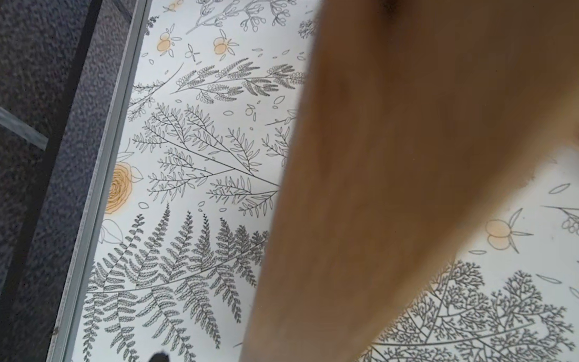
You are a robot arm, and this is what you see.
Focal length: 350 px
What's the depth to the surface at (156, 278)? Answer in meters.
0.228 metres.
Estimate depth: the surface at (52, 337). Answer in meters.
0.276 metres.
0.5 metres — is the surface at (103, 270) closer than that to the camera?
Yes.
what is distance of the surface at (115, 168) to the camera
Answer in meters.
0.264 metres.
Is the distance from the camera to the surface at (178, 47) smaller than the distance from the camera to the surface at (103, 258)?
No.
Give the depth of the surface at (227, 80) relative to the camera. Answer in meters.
0.273 metres.
